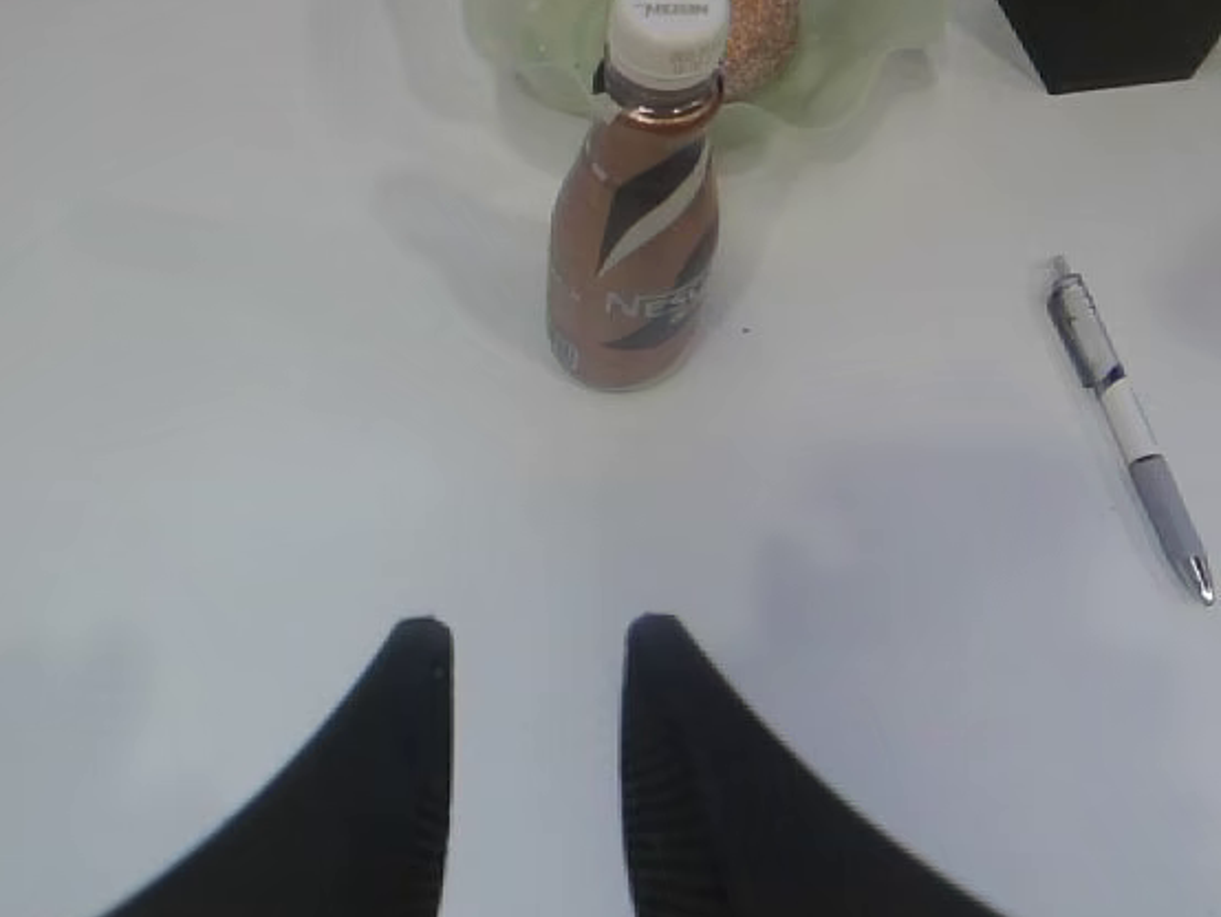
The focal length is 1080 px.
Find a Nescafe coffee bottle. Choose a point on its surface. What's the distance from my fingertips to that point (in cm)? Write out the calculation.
Where the fingertips would meet: at (537, 695), depth ≈ 12.0 cm
Nescafe coffee bottle: at (635, 208), depth ≈ 33.6 cm
Ahead = object depth − fingertip depth = 33.6 − 12.0 = 21.6 cm
Right of the fingertips ≈ 3.5 cm
Down from the fingertips ≈ -9.4 cm
Total distance = √(ahead² + right² + down²) = √(21.6² + 3.5² + (-9.4)²) = 23.8 cm
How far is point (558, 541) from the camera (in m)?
0.391
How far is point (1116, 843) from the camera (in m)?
0.341
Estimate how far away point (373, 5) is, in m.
0.531
